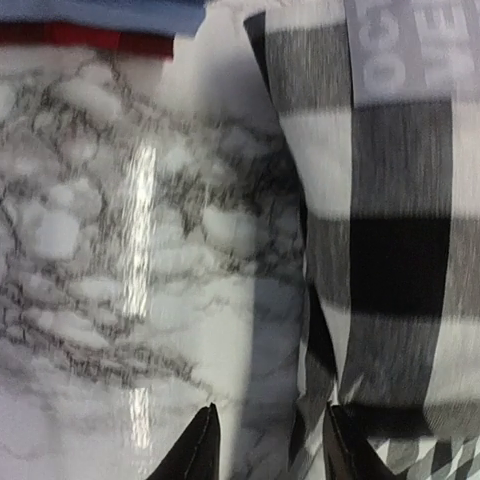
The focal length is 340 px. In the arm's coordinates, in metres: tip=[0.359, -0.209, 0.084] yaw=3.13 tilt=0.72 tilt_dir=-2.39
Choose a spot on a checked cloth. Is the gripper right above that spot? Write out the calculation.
Checked cloth: pixel (443, 209)
Spot straight below the gripper: (189, 360)
Offset right in the image ≈ 0.056 m
Offset up in the image ≈ 0.066 m
Image right, in the arm's axes = (cos(yaw), sin(yaw)) = (cos(3.13), sin(3.13)) = (-1.000, 0.012)
Image up, in the arm's axes = (-sin(yaw), cos(yaw)) = (-0.012, -1.000)
Move = offset right × image right + offset up × image up = 0.056 × (-1.000, 0.012) + 0.066 × (-0.012, -1.000) = (-0.057, -0.065) m
Goal = tip + move = (0.359, -0.209) + (-0.057, -0.065) = (0.302, -0.274) m
Length of the move = √((-0.057)² + (-0.065)²) = 0.086 m
Lined up (within 0.02 m)? 0.086 ≥ 0.02, so no
